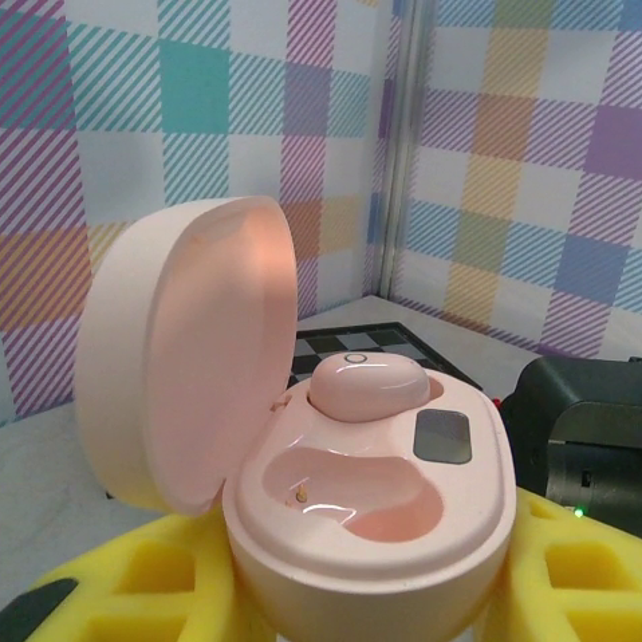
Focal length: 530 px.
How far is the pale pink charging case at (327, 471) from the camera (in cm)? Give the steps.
True size: about 5.8 cm
Edges: (102, 263), (476, 609)
Size in pixels = sqrt((476 - 102)^2 + (609 - 263)^2) = 510 px
Depth = focal length * true size / size in pixels = 530 * 5.8 / 510 = 6.0 cm
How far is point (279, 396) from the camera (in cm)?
9.3
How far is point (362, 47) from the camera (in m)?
0.75
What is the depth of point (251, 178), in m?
0.66
